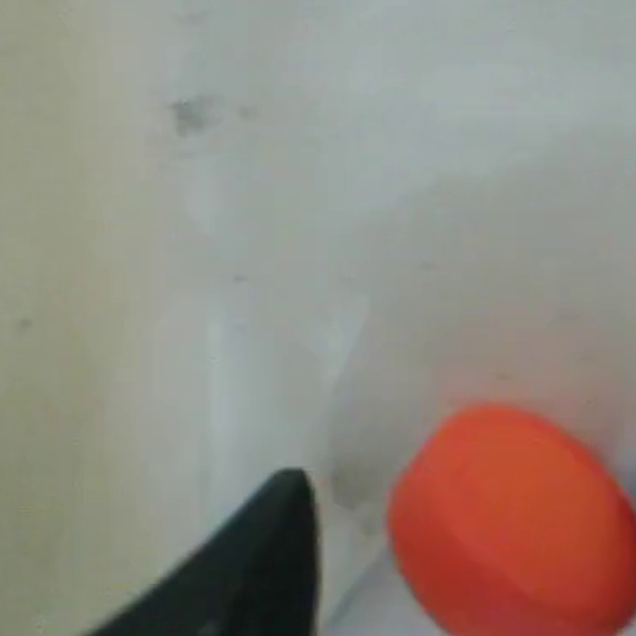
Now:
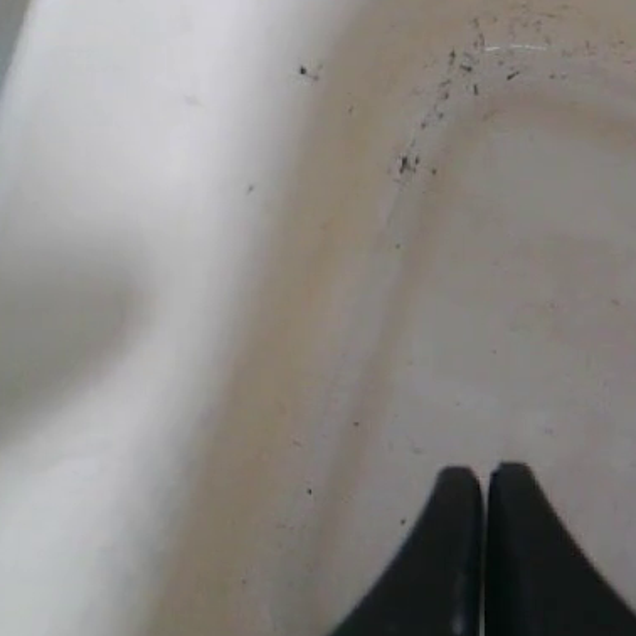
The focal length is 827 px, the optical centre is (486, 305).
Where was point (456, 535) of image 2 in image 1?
on the gripper
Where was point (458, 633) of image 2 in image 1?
on the gripper
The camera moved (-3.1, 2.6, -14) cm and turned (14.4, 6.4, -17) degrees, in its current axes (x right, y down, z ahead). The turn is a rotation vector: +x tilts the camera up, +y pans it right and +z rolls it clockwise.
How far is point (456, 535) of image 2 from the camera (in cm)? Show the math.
In image 1: it moves with the camera, so can't triangulate
Estimated depth ≈ 9.4 cm
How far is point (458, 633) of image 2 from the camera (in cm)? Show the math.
In image 1: it moves with the camera, so can't triangulate
Estimated depth ≈ 7.6 cm
